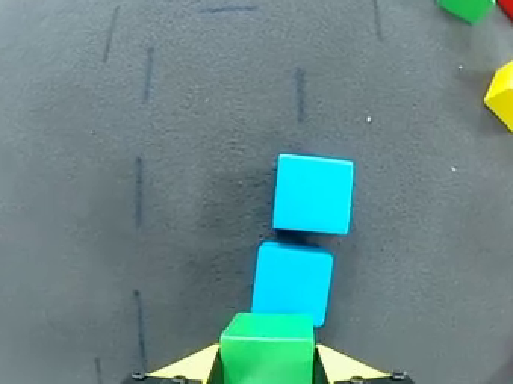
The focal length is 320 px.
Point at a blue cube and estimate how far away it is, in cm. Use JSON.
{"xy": [315, 185], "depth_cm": 12.4}
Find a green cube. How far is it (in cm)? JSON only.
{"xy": [264, 349], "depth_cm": 9.7}
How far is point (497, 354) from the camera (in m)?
0.151
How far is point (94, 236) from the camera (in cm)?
15.9
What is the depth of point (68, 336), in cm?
16.1
